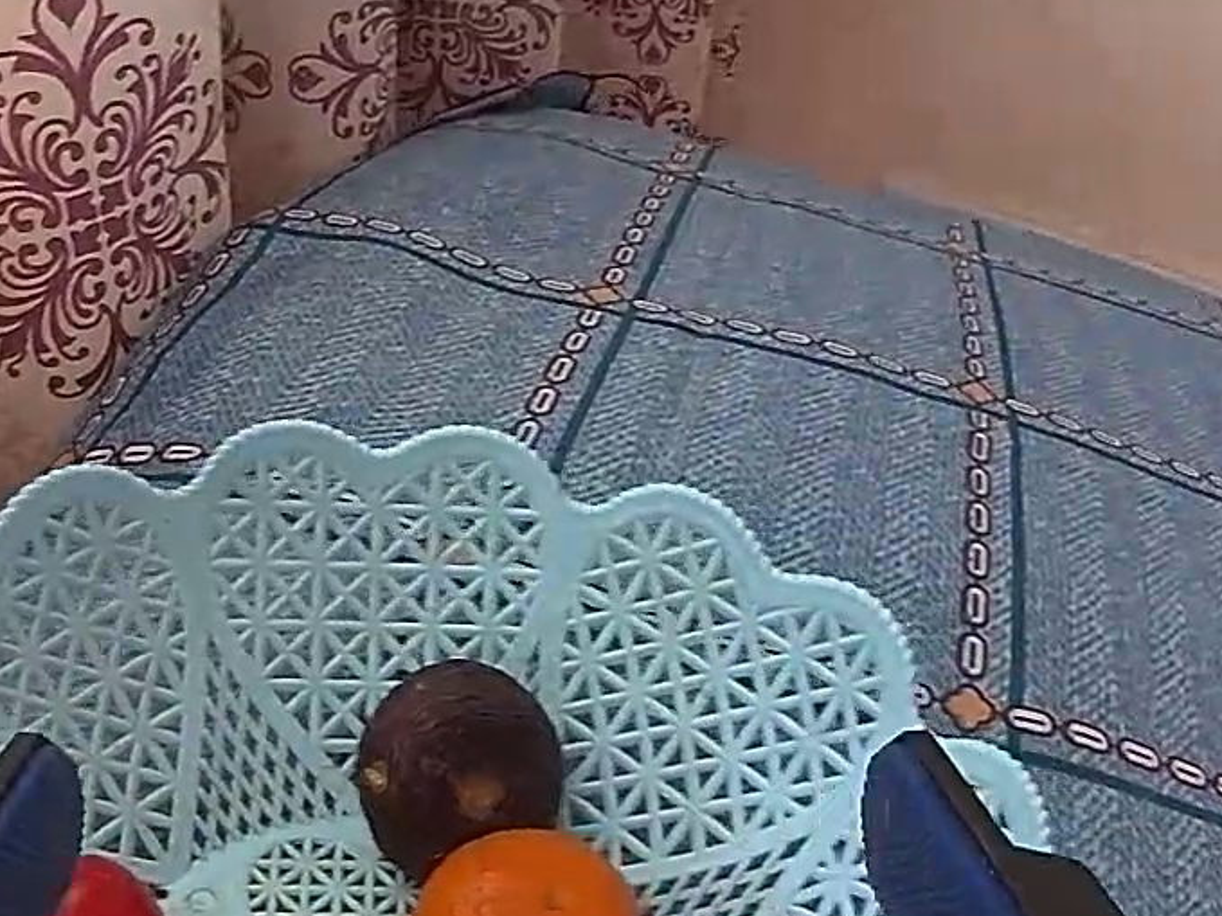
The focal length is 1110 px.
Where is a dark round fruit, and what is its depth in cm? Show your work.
Location: (459, 769)
Edge pixels: (359, 799), (551, 721)
Apparent size = √((551 - 359)² + (799 - 721)²) = 207 px
True size ≈ 3.8 cm
Depth = focal length × true size / apparent size = 1110 × 3.8 / 207 = 20.4 cm
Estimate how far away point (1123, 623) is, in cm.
25.9
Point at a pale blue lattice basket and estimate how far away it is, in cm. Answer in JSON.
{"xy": [297, 571], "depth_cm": 22.3}
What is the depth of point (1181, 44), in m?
0.838
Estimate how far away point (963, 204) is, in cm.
102.5
